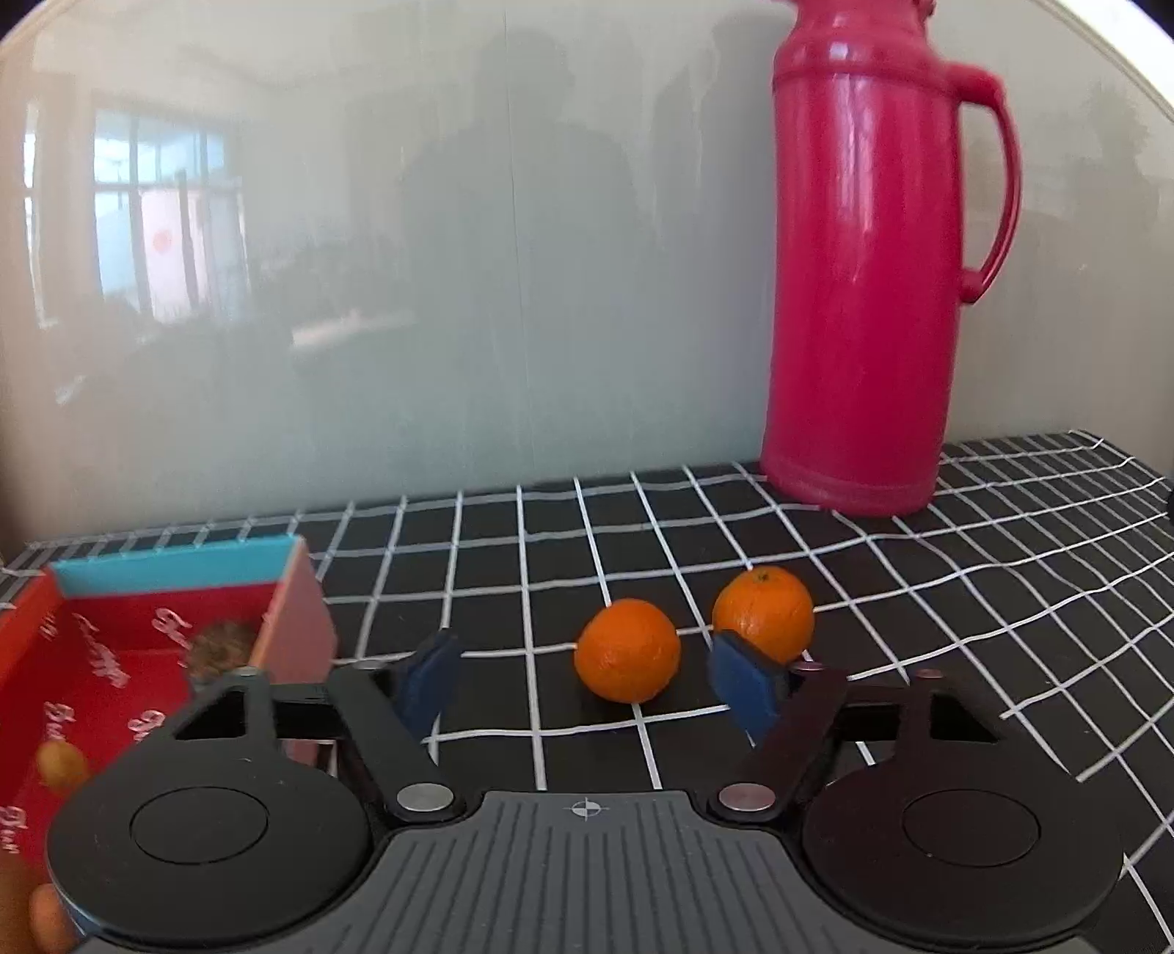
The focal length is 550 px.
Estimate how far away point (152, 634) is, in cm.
20.7
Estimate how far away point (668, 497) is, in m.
0.348
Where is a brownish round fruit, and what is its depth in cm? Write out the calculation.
Position in the image: (629, 650)
Endpoints: (596, 693), (661, 611)
Span in the image = √((661 - 596)² + (693 - 611)²) = 105 px
True span ≈ 3.8 cm
Distance = focal length × true span / span in the image = 550 × 3.8 / 105 = 19.9 cm
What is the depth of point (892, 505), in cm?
31.1
